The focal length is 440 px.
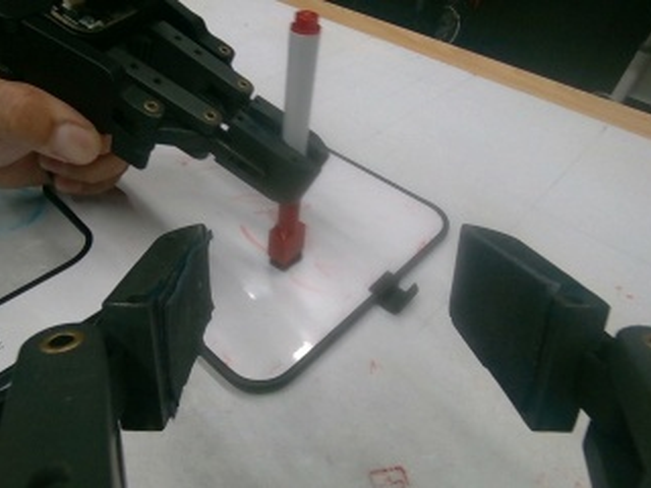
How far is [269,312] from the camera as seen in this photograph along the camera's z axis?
0.674 ft

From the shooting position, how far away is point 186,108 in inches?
6.42

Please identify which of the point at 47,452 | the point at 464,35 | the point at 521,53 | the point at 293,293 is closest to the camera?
the point at 47,452

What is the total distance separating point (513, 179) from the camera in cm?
30.7

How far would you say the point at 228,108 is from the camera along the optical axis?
189 mm

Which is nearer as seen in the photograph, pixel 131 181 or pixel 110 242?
pixel 110 242

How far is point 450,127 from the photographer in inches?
13.78

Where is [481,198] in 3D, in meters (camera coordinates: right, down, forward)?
(0.099, -0.029, 0.289)

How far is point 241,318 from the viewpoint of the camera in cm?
20.1

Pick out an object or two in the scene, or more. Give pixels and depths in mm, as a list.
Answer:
- red marker (300,112): 168 mm
- small whiteboard (352,218): 258 mm

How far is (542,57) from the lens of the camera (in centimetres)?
159.2

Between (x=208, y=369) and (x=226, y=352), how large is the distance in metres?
0.010

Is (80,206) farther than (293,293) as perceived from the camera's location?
Yes

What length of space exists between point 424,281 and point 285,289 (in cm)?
7.2

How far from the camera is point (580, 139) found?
0.352 metres

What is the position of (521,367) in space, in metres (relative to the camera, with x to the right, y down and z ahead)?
(0.035, 0.022, 0.081)

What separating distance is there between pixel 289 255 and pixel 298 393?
6.7cm

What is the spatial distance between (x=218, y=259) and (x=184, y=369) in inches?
5.81
